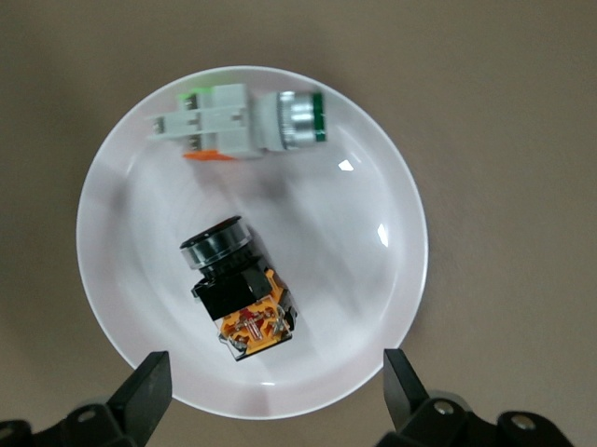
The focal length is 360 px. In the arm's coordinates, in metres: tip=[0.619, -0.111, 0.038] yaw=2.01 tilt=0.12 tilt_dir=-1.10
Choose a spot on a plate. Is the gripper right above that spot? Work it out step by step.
Plate: pixel (332, 209)
Spot straight below the gripper: (282, 340)
Offset right in the image: about 0.024 m
Offset up in the image: about 0.064 m
Image right, in the arm's axes = (cos(yaw), sin(yaw)) = (cos(2.01), sin(2.01)) = (-0.425, 0.905)
Image up, in the arm's axes = (-sin(yaw), cos(yaw)) = (-0.905, -0.425)
Move = offset right * image right + offset up * image up = 0.024 * (-0.425, 0.905) + 0.064 * (-0.905, -0.425) = (-0.068, -0.005) m
New position = tip + move = (0.619, -0.111) + (-0.068, -0.005) = (0.551, -0.116) m
Distance to move = sqrt((-0.068)^2 + (-0.005)^2) = 0.068 m
Lined up (within 0.02 m)? 0.068 >= 0.02, so no
